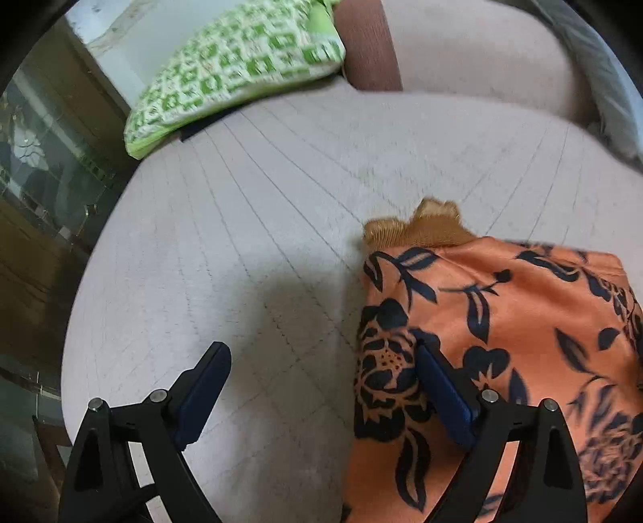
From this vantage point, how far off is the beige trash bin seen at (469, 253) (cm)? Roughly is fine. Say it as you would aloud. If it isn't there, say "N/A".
N/A

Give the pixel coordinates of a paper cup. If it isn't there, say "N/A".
N/A

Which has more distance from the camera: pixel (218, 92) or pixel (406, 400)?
pixel (218, 92)

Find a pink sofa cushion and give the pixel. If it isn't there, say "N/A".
(241, 241)

